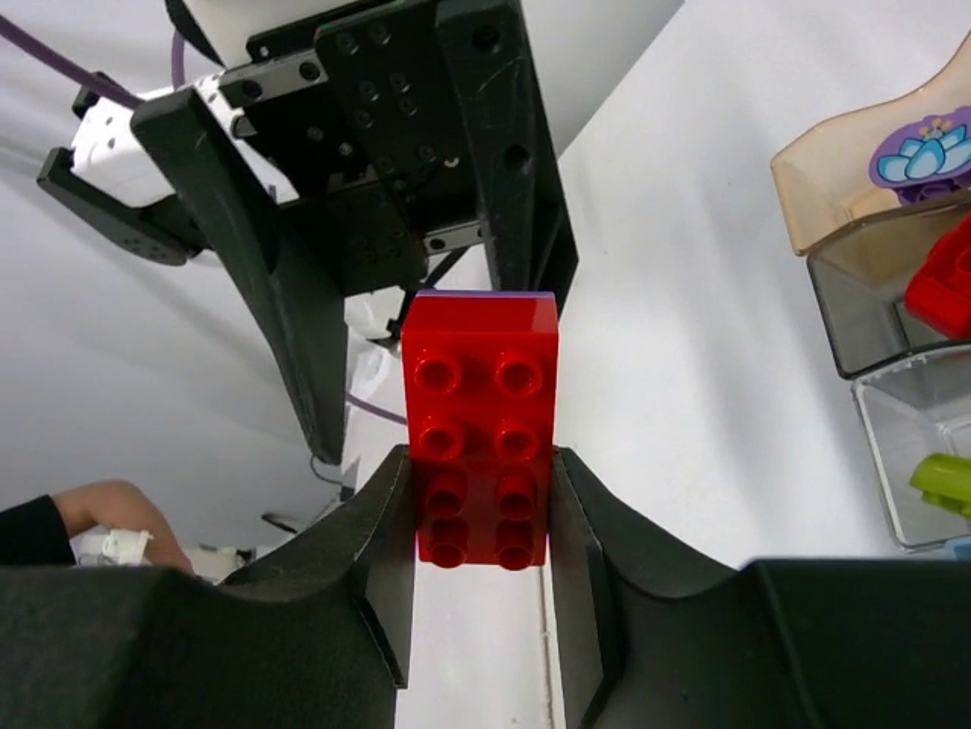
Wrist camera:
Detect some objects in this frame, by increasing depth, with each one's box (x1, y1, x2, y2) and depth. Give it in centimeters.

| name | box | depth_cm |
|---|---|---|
| clear plastic bin | [853, 343, 971, 551] | 30.0 |
| purple toy brick | [869, 106, 971, 204] | 31.1 |
| clear plastic bin | [807, 190, 971, 378] | 32.4 |
| clear plastic bin | [771, 36, 971, 255] | 35.6 |

